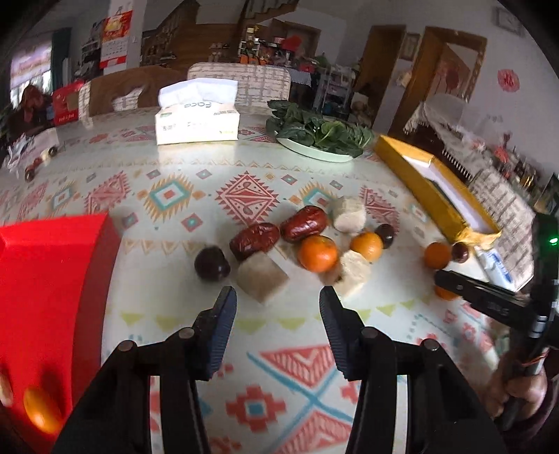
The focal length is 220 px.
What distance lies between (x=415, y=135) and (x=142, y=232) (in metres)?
1.93

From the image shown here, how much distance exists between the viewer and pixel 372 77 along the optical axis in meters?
2.55

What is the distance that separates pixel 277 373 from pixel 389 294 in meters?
0.13

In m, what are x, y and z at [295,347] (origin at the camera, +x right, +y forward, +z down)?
(0.012, 0.138, 0.079)

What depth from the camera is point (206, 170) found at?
0.26 meters

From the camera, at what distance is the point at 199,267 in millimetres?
149

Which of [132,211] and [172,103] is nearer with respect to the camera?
[132,211]

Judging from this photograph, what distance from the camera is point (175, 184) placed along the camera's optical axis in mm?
233

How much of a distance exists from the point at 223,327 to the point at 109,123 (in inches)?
23.04

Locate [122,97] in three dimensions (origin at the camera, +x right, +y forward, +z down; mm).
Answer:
(-597, 529, -529)

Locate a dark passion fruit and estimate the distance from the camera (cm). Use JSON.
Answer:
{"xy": [211, 263], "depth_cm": 14.8}

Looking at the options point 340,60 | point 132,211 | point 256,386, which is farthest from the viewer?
point 340,60

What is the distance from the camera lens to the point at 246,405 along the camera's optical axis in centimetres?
10.3

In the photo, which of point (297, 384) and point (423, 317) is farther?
point (423, 317)

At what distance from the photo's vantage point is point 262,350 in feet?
0.43

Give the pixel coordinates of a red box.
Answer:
[45,297]

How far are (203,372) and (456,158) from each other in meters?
1.68

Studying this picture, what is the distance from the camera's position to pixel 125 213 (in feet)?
0.61

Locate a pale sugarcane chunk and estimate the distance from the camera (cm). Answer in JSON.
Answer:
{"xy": [262, 278], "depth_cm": 14.2}

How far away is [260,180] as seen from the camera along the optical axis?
269mm
